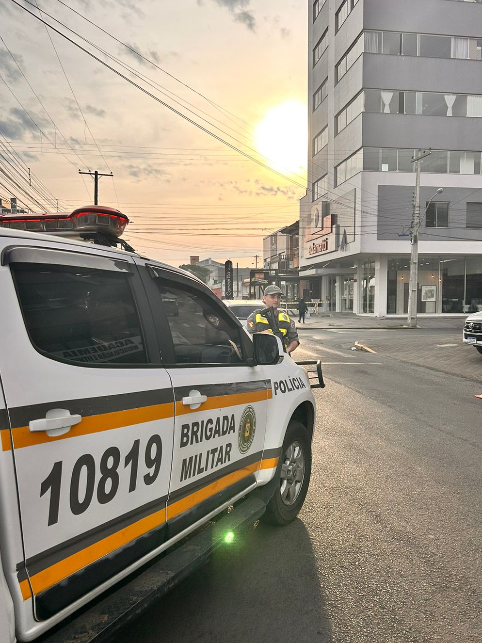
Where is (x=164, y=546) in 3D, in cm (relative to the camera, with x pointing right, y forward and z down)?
(-36, 243, 106)

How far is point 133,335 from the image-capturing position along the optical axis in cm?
245

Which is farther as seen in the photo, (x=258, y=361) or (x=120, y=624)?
(x=258, y=361)

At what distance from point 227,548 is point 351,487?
5.17 feet

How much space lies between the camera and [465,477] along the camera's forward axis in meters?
4.86

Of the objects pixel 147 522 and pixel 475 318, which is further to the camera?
pixel 475 318

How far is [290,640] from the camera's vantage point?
2493mm

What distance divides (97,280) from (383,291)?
35.3m

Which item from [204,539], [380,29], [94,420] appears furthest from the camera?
[380,29]

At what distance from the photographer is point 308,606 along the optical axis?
9.12ft

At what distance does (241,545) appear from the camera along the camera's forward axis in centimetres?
352

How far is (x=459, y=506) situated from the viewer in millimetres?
4140

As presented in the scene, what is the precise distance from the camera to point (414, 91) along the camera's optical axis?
35482mm

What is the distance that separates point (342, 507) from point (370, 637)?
165cm

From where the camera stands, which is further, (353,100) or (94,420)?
(353,100)

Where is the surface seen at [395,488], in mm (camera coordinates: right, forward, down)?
(1389, 4584, 1499)

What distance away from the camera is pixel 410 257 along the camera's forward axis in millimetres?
35436

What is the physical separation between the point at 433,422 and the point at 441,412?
751 mm

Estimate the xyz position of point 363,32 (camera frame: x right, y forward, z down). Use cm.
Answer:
(820, 3512, -1932)

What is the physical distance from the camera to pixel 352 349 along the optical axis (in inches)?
684

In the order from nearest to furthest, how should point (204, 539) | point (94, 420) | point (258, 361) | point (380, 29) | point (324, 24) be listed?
point (94, 420)
point (204, 539)
point (258, 361)
point (380, 29)
point (324, 24)

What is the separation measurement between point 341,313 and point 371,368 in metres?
31.2

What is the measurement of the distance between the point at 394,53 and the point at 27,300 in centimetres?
3952
